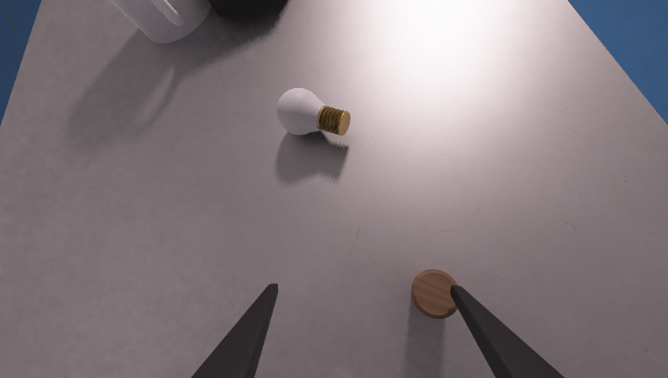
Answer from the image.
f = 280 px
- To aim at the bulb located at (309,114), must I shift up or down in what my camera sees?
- up
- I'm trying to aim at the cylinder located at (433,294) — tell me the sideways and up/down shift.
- right 27 mm, down 5 mm
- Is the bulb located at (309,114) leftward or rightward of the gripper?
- left
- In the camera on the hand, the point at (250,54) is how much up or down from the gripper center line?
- up 102 mm
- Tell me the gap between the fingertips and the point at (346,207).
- approx. 84 mm
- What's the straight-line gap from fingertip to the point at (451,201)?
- approx. 92 mm
